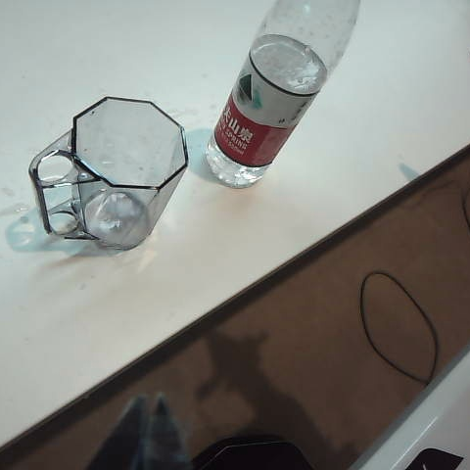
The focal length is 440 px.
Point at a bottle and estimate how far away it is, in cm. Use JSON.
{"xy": [304, 34], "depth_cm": 32.0}
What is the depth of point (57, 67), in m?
0.458
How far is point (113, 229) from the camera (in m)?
0.349
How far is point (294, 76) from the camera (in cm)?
33.3
